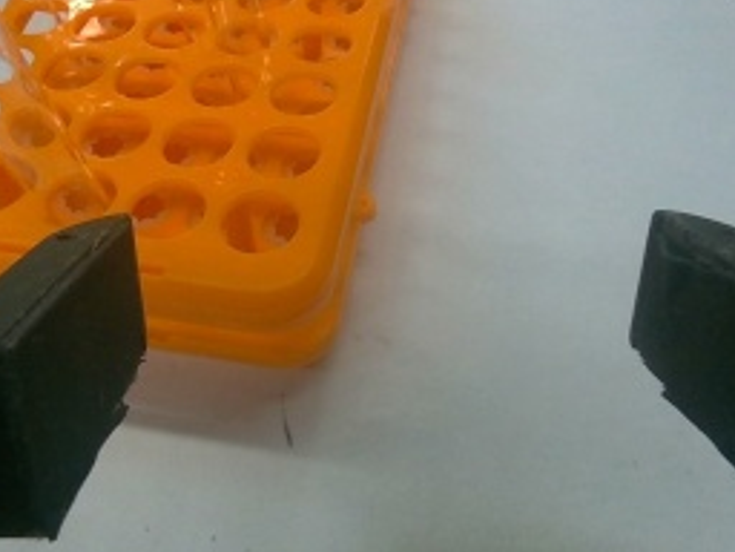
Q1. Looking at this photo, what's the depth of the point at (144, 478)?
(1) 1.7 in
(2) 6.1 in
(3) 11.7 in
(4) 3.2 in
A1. 2

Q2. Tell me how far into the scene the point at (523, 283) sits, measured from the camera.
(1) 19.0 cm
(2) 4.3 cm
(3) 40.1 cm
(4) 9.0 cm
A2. 1

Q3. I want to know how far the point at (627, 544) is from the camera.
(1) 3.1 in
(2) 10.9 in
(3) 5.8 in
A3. 3

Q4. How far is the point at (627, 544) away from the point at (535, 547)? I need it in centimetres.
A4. 2.1 cm

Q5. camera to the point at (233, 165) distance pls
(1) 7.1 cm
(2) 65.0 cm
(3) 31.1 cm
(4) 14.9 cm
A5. 4

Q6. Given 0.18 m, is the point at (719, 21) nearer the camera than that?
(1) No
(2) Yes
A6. 1

